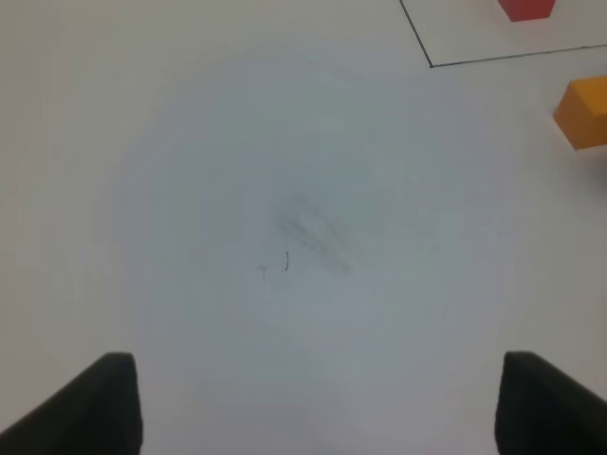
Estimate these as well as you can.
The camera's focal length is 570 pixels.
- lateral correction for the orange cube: right
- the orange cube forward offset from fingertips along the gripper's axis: 34.4 cm
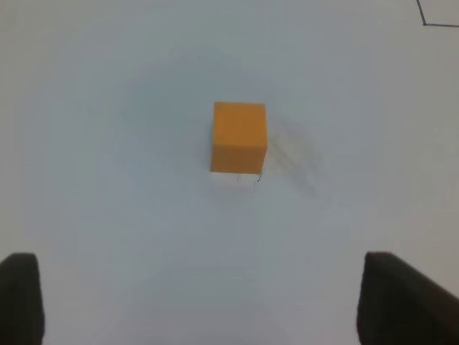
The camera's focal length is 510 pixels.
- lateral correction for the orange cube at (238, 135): right
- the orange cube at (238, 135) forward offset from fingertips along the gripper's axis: 24.4 cm
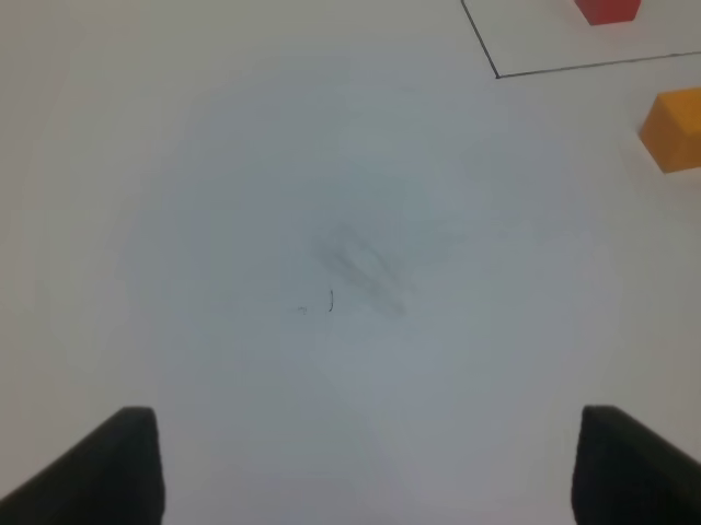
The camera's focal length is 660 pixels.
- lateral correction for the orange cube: right
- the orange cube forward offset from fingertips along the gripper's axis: 34.4 cm
